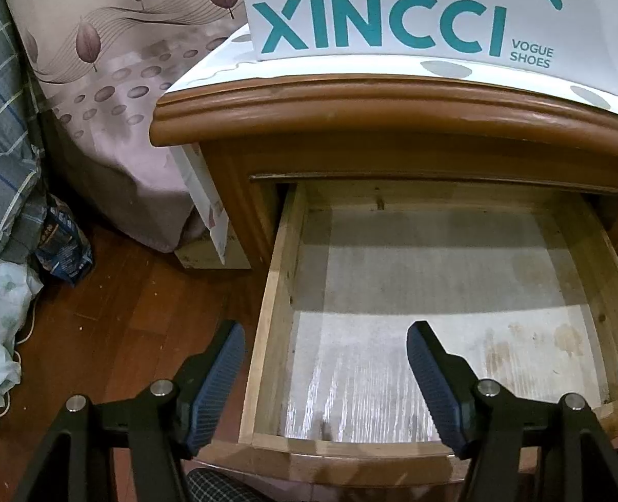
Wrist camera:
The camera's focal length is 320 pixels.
What's the straight distance from point (188, 5) over to point (480, 328) (millimetres)? Answer in JSON.
Answer:
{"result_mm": 632}
In this picture, how far from the camera is point (339, 329) (millimetres)? Answer in JSON.
Answer:
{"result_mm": 303}
Can you tell how far point (188, 5) is from the camera (millimetres)? Answer in JSON.
Answer:
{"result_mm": 386}
distance from camera to point (218, 291) (millimetres)? Answer in JSON.
Answer:
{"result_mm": 672}
Please report the distance between the lens and point (480, 328). (in millimetres) Answer in JSON.
Answer:
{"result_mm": 279}
Am I right that point (574, 156) is closer to the camera than point (355, 421), or not? Answer in JSON.
Answer:
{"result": true}
